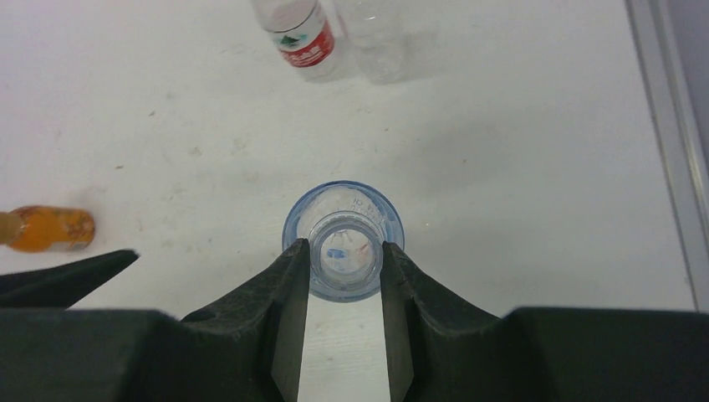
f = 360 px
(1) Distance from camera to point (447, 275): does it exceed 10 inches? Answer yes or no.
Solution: yes
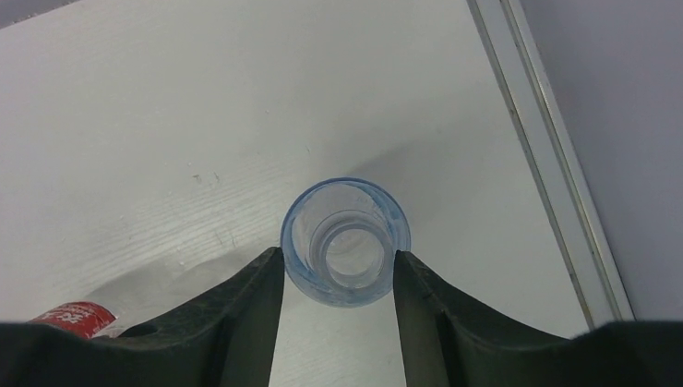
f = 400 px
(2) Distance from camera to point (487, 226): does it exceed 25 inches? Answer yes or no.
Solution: no
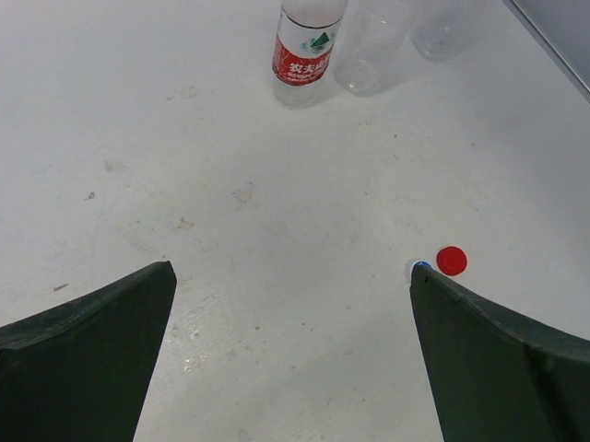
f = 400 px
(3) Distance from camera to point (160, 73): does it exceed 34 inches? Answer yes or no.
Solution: no
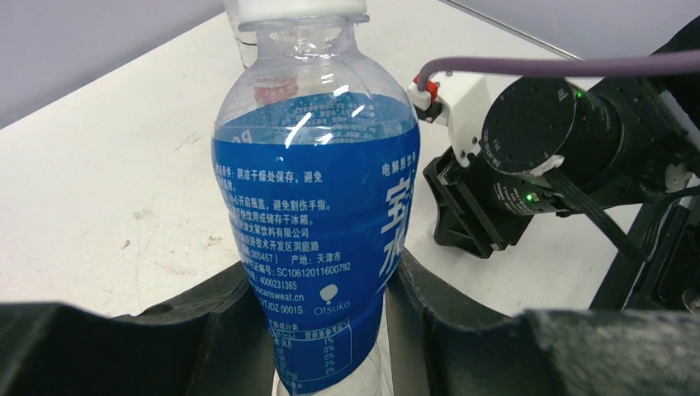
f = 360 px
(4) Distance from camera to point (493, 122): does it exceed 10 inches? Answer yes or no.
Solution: no
